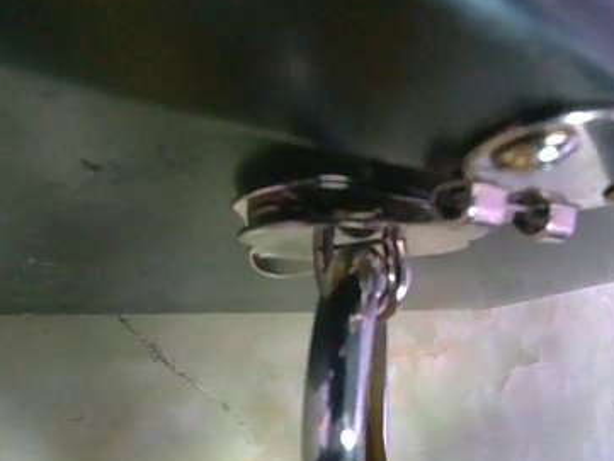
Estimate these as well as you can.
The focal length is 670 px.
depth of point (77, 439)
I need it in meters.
0.112 m
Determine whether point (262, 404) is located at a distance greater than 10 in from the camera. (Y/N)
N
